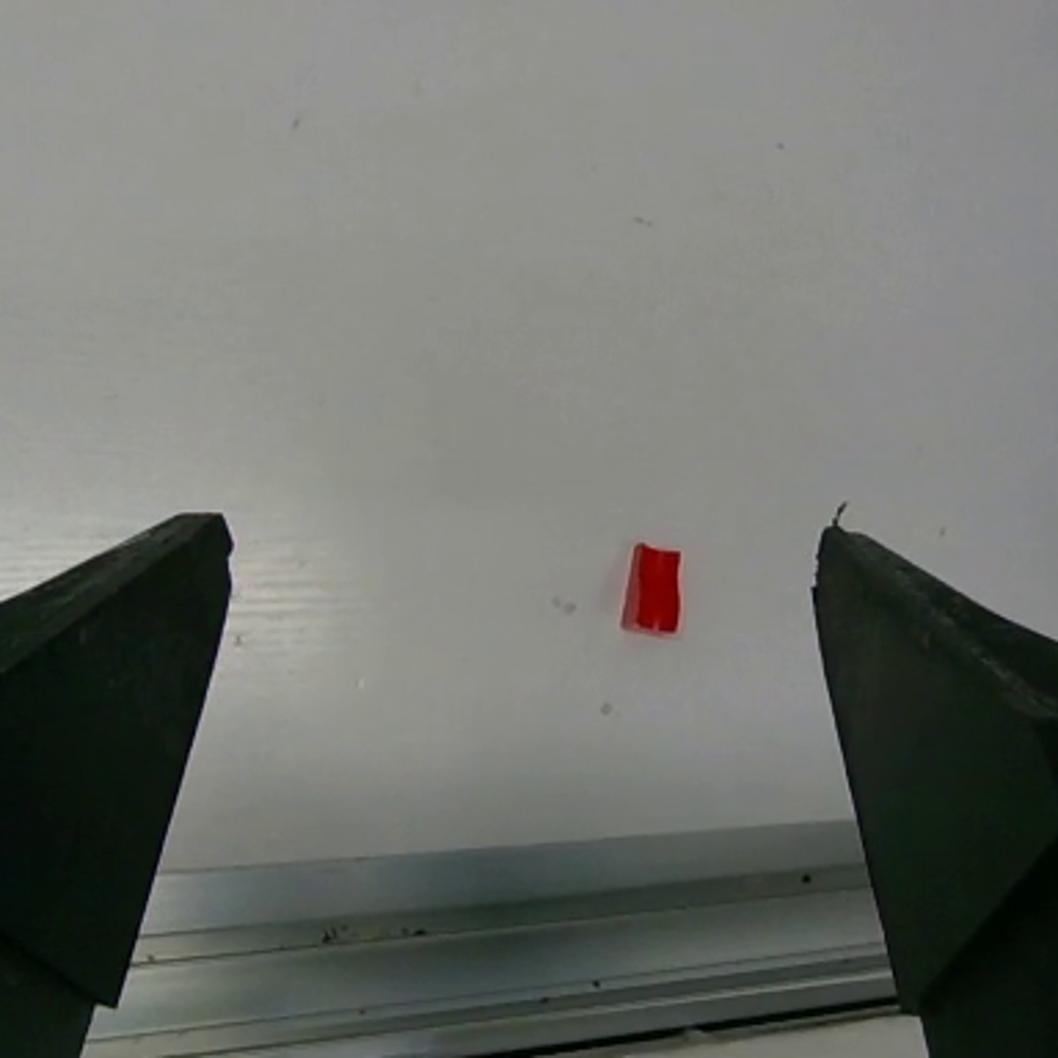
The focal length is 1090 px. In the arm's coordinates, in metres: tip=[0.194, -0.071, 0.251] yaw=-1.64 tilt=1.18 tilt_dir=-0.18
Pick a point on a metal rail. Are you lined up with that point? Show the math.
Metal rail: pixel (505, 940)
Spot straight below the gripper: (360, 661)
Error right in the picture ≈ 0.055 m
Error up in the picture ≈ -0.091 m
Picture right, in the arm's axes = (cos(yaw), sin(yaw)) = (cos(-1.64), sin(-1.64)) = (-0.069, -0.998)
Picture up, in the arm's axes = (-sin(yaw), cos(yaw)) = (0.998, -0.069)
Move = error right × picture right + error up × picture up = 0.055 × (-0.069, -0.998) + (-0.091) × (0.998, -0.069) = (-0.095, -0.049) m
New position = tip + move = (0.194, -0.071) + (-0.095, -0.049) = (0.099, -0.120) m
Length of the move = √((-0.095)² + (-0.049)²) = 0.107 m
Lined up (within 0.02 m)? 0.107 ≥ 0.02, so no
